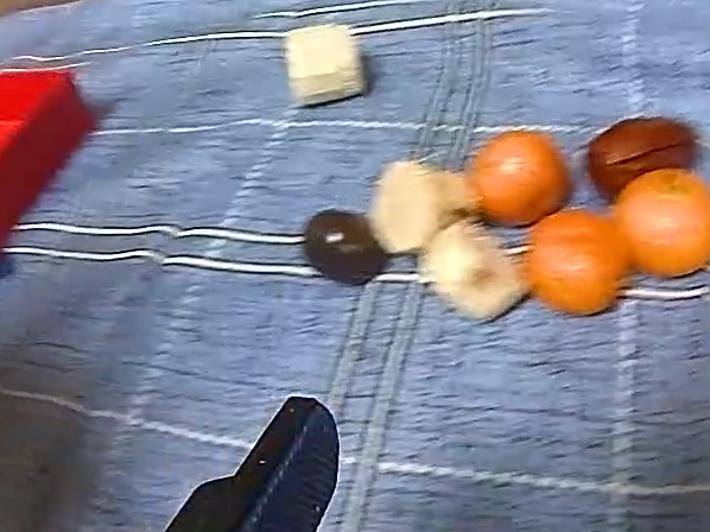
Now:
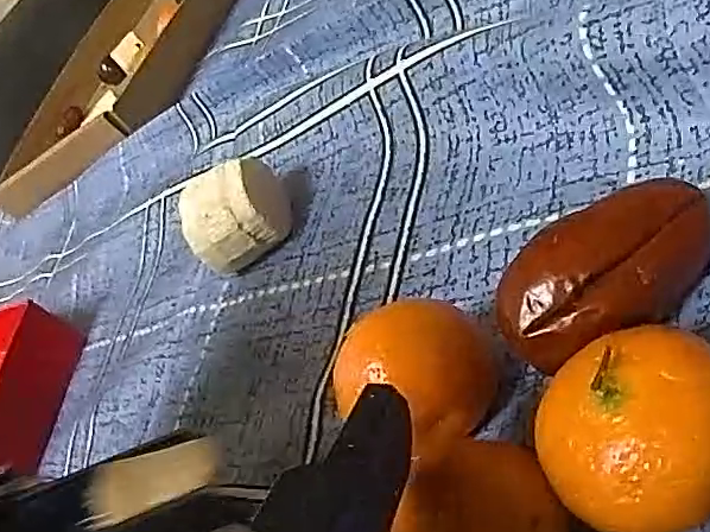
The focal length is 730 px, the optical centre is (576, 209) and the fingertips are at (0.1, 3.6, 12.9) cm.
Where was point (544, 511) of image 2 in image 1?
[620, 242]
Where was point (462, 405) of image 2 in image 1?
[555, 195]
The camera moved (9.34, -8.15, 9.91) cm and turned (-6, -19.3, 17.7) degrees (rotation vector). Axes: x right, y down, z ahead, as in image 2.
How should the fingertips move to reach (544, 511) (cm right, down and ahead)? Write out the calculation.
Match in image 1: (620, 242)
Lens distortion: significant, but it mostly cancels in the depth
Without the rotation = (620, 242) rotated by (6, 19.3, -17.7) degrees = (875, 109)
Shift in y = 109 - 511 = -402 px
Pixels from centre = 109 - 209 = -100 px
Depth = (focal length * move down - pixels from centre * move ahead) / shift = (730 * (-8.15) - (-100) * 9.91) / (-402) = (-5949.5 - (-991)) / (-402) = -4958.5 / (-402) = 12.3 cm
Right of the camera ≈ -0.6 cm
Down from the camera ≈ 5.4 cm
From the fingertips = (right, down, depth) - fingertips = (-0.6, 5.4, 12.3) - (0.1, 3.6, 12.9) = (-0.7, 1.8, -0.6) cm
Between the fingers? maybe
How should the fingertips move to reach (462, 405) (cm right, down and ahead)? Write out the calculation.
Match in image 1: (555, 195)
Lens distortion: small
Without the rotation = (555, 195) rotated by (6, 19.3, -17.7) degrees = (789, 84)
Shift in x = 789 - 462 = 327 px
Pixels from centre = 789 - 576 = 213 px
Depth = (focal length * move right - pixels from centre * move ahead) / shift = (730 * 9.34 - 213 * 9.91) / 327 = (6818.2 - 2110.83) / 327 = 4707.37 / 327 = 14.4 cm
Right of the camera = (x - centre x) * depth / focal length = (462 - 576) * 14.4 / 730 = -2.2 cm
Down from the camera = (y - centre y) * depth / focal length = (405 - 209) * 14.4 / 730 = 3.9 cm
From the fingertips = (right, down, depth) - fingertips = (-2.2, 3.9, 14.4) - (0.1, 3.6, 12.9) = (-2.3, 0.3, 1.5) cm
Between the fingers? maybe
